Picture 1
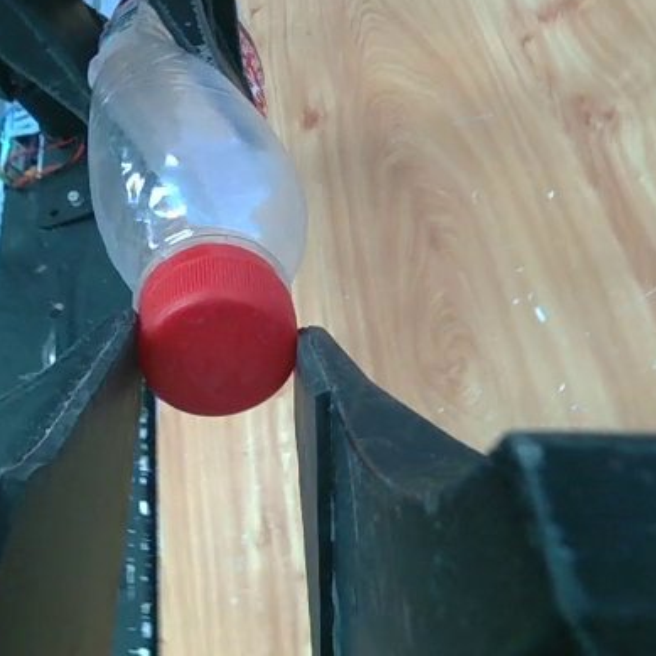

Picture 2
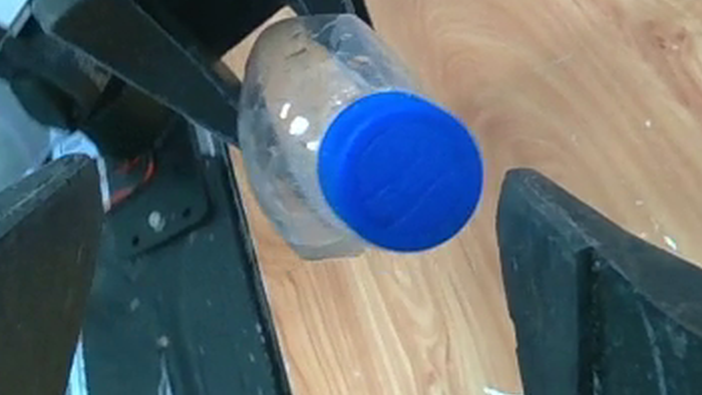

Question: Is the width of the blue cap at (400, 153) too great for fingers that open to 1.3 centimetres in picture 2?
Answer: Yes.

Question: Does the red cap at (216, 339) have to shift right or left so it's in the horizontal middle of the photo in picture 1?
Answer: Right.

